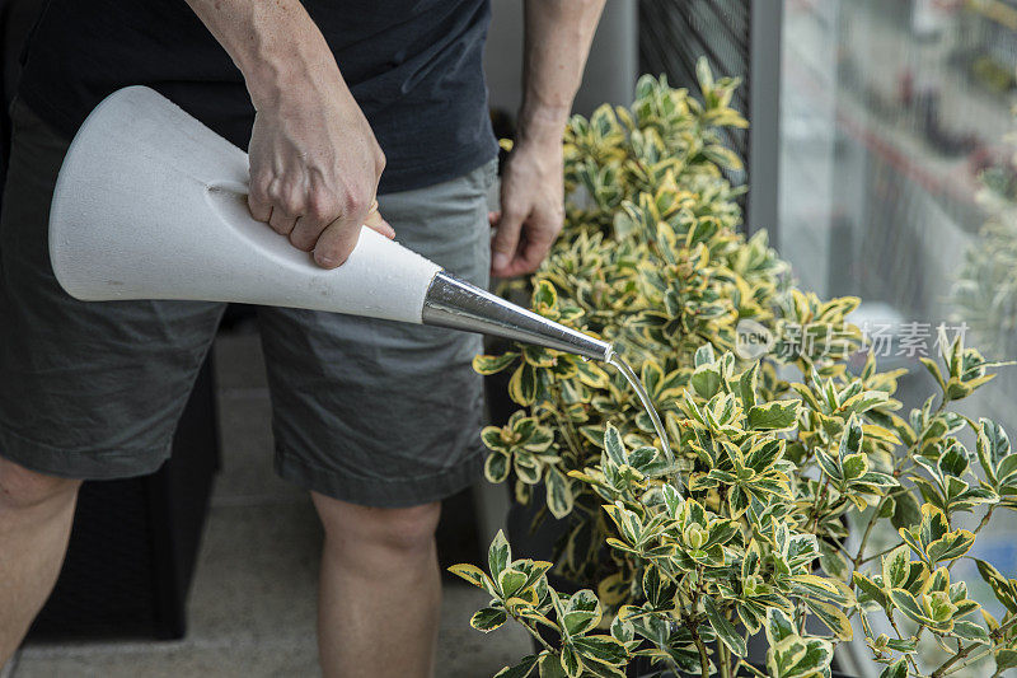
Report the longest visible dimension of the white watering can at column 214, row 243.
0.5 m.

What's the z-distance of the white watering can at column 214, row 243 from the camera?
1.4 m.

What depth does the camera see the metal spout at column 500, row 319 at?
1.4 m.

